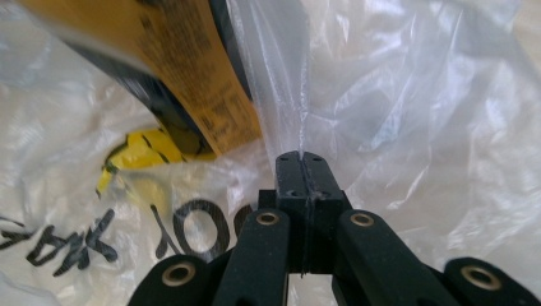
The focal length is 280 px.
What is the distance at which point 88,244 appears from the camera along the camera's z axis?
6.12 inches

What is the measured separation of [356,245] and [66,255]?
0.17 m

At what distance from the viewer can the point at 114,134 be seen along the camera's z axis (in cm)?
19.6

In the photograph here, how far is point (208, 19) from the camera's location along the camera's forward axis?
0.315ft

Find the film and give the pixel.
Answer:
(287, 109)

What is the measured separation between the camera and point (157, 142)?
0.16 meters

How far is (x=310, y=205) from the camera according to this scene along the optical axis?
7.4 cm

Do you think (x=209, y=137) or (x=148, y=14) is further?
(x=209, y=137)

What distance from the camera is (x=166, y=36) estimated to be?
88 millimetres

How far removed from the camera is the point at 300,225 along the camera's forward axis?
0.07 meters

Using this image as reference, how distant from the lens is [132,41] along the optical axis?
0.08 metres

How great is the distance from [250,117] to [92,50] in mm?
63

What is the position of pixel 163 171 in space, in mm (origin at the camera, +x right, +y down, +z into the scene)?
(-59, 10, 155)

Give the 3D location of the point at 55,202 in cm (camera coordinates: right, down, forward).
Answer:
(-14.0, 3.2, 18.0)

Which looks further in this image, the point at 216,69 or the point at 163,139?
the point at 163,139

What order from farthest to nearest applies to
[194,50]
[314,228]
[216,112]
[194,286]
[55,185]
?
[55,185], [216,112], [194,50], [314,228], [194,286]

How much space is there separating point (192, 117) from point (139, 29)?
0.04 meters

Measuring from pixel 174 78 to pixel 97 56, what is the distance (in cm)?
2.4
